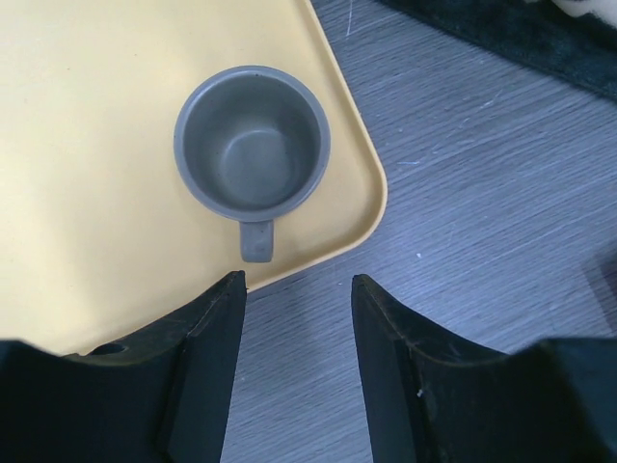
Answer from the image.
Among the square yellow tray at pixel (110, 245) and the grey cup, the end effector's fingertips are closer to the grey cup.
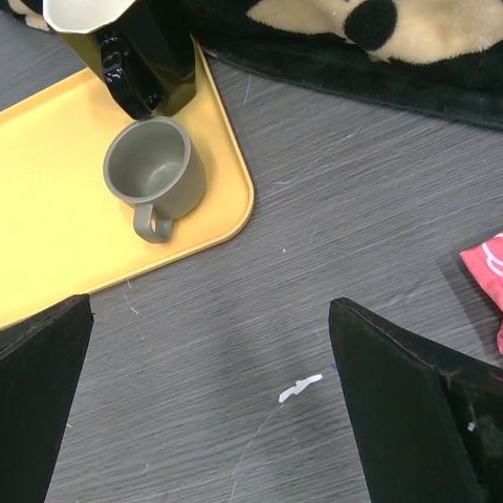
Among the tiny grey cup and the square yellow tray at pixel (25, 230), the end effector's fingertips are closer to the tiny grey cup.
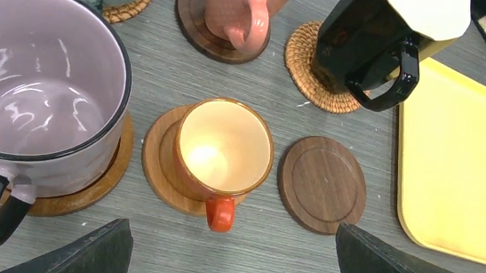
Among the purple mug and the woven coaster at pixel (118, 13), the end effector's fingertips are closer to the purple mug.
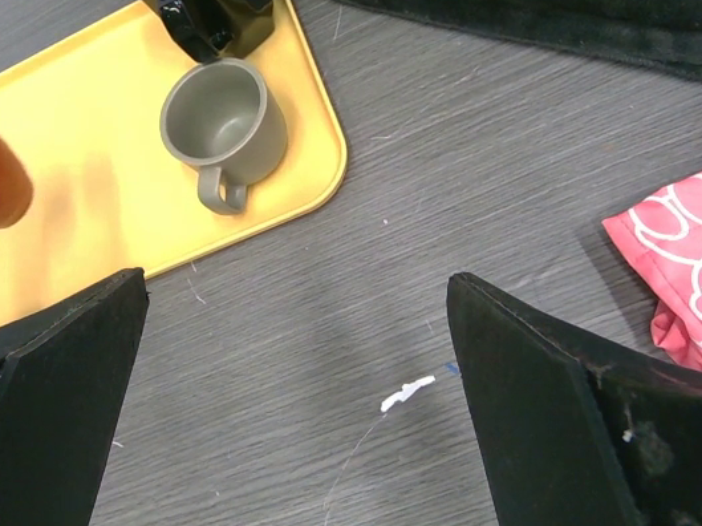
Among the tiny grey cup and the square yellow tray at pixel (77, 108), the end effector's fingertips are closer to the tiny grey cup.
